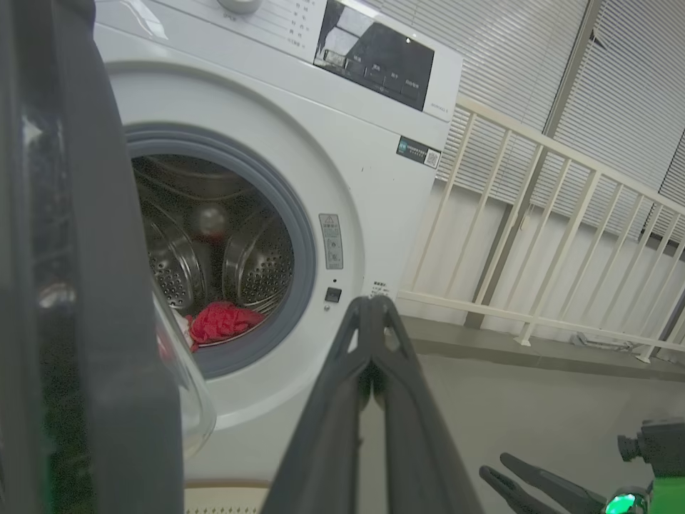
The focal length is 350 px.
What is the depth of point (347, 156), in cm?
43.5
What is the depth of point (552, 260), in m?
1.72
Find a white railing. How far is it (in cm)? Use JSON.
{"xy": [651, 284], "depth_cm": 207.7}
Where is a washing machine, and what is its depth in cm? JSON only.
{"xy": [219, 138], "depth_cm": 39.2}
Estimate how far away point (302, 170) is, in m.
0.44
